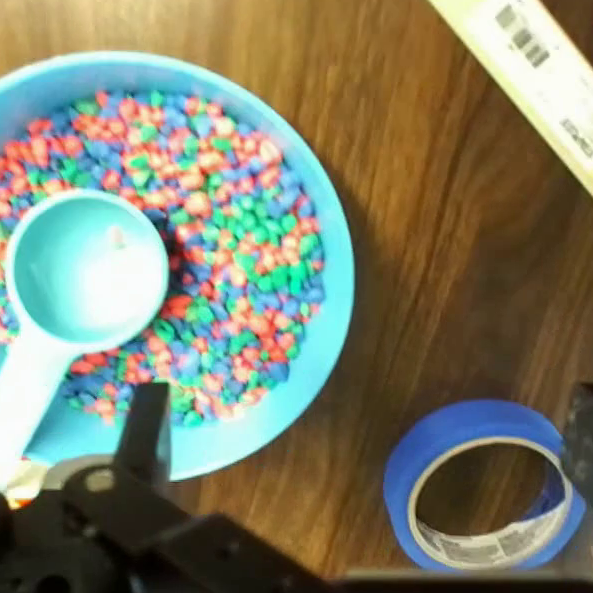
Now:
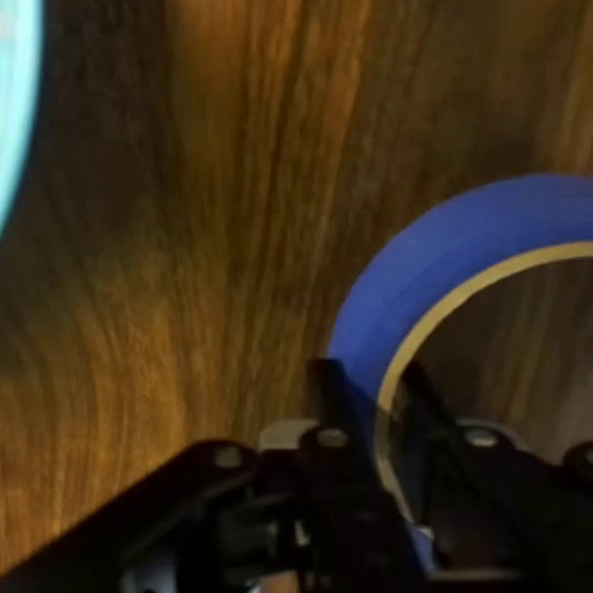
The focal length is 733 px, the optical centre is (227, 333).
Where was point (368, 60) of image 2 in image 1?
[445, 314]
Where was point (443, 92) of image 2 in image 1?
[479, 330]
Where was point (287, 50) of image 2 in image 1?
[408, 307]
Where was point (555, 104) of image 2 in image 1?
[532, 340]
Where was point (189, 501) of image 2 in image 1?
on the gripper
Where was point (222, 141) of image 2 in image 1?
[371, 342]
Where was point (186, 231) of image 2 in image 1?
[347, 380]
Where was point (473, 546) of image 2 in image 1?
on the gripper
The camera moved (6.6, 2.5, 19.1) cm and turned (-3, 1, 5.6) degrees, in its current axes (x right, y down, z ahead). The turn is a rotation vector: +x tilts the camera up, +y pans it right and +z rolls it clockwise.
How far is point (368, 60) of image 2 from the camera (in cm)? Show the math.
Same point in image 1: (445, 314)
Lens distortion: small
With the camera's turn undone = (445, 314) rotated by (3, -1, -5.6) degrees = (427, 255)
Disparity in y = 255 - 60 = 195 px
Pixels from centre = 255 - 333 = -78 px
Depth = (focal length · move down - pixels from centre · move ahead) / disparity = (733 · 2.5 - (-78) · 19.1) / 195 = (1832.5 - (-1489.8)) / 195 = 3322.3 / 195 = 17.0 cm
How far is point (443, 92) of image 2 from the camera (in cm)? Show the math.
Same point in image 1: (479, 330)
Lens distortion: small
With the camera's turn undone = (479, 330) rotated by (3, -1, -5.6) degrees = (462, 268)
Disparity in y = 268 - 92 = 176 px
Pixels from centre = 268 - 333 = -65 px
Depth = (focal length · move down - pixels from centre · move ahead) / disparity = (733 · 2.5 - (-65) · 19.1) / 176 = (1832.5 - (-1241.5)) / 176 = 3074 / 176 = 17.5 cm
